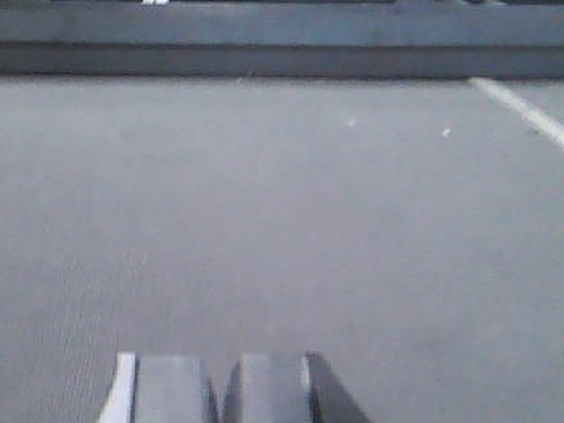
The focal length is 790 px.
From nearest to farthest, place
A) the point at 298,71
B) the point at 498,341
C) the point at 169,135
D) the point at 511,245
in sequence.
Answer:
the point at 498,341 → the point at 511,245 → the point at 169,135 → the point at 298,71

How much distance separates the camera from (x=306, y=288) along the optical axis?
50.6cm

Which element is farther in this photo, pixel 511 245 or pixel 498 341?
pixel 511 245

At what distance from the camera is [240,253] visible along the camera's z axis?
545 mm

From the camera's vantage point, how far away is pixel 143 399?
0.332 feet

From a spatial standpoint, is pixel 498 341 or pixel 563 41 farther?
pixel 563 41

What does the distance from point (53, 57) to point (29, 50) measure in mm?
28

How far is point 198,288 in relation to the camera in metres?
0.498

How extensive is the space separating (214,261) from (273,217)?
0.270 feet

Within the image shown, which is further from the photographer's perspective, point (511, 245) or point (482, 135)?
point (482, 135)

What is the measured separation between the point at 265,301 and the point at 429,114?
0.418m

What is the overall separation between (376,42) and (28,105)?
40.8 centimetres

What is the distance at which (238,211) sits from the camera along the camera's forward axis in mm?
606

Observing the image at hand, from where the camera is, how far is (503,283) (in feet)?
1.731

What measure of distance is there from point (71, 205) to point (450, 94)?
48.3 centimetres

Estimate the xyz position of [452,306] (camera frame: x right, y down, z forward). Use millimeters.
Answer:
(103, 58, 499)

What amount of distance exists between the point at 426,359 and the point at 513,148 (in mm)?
367

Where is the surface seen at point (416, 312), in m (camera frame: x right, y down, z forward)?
(0.080, 0.061, 0.489)

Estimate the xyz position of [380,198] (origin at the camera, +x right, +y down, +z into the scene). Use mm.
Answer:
(77, -10, 641)

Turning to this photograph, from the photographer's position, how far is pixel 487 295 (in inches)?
20.22

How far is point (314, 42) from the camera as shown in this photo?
0.934m

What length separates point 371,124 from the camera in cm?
80.3

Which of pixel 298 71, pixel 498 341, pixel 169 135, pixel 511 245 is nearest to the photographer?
pixel 498 341
